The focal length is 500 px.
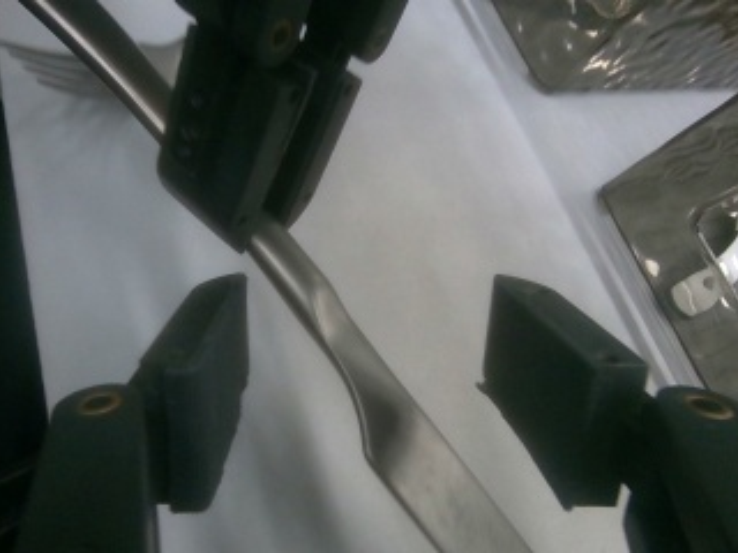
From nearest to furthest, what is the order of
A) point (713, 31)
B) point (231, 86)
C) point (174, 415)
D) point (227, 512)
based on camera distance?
point (174, 415)
point (231, 86)
point (227, 512)
point (713, 31)

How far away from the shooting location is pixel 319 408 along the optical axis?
0.502 feet

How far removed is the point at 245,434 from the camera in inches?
5.53

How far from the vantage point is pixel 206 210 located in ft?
0.322

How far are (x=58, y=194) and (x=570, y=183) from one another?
0.222 m

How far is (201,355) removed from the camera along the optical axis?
0.067 metres

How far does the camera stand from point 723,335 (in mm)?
221

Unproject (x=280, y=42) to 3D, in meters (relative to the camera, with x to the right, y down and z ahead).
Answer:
(-0.014, -0.037, 0.078)

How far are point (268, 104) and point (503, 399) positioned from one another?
0.068 metres

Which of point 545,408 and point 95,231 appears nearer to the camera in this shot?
point 545,408

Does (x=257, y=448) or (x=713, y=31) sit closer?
(x=257, y=448)

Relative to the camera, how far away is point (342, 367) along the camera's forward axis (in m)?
0.105

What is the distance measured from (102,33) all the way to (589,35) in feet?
0.728

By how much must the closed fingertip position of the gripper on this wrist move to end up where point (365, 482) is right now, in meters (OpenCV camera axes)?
(0.001, 0.055, 0.038)

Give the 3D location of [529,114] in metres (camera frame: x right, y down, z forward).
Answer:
(0.081, -0.083, 0.263)

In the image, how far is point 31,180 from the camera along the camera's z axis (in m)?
0.141

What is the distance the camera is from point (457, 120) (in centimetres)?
23.7

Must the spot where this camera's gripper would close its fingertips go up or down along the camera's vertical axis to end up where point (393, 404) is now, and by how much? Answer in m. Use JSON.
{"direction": "down", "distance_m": 0.021}

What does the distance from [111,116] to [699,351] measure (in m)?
0.254

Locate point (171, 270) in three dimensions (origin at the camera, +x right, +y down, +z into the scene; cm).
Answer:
(-6.1, -0.2, 14.9)

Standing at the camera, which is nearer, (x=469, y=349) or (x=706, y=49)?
(x=469, y=349)

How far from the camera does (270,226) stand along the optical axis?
0.114 m

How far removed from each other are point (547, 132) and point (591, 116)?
42 millimetres

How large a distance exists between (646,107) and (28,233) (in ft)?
1.091

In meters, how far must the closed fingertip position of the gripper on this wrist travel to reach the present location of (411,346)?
0.069

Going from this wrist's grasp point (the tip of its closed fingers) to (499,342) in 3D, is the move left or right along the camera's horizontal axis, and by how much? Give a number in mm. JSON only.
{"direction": "right", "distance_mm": 26}

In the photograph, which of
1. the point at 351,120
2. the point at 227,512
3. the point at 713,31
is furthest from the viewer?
the point at 713,31
